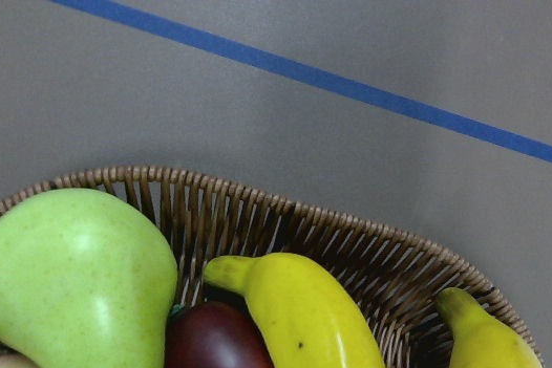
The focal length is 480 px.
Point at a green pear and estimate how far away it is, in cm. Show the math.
Position in the image: (72, 280)
Opposite edges: (0, 218), (163, 354)
Size in pixels = sqrt((163 - 0)^2 + (354 - 218)^2) = 212 px
True size ≈ 7.8 cm
Depth = focal length * true size / size in pixels = 480 * 7.8 / 212 = 17.7 cm
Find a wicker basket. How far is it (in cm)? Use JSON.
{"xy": [391, 269], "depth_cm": 24.1}
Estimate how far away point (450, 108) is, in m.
0.28
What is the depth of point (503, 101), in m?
0.29
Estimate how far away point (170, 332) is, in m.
0.19
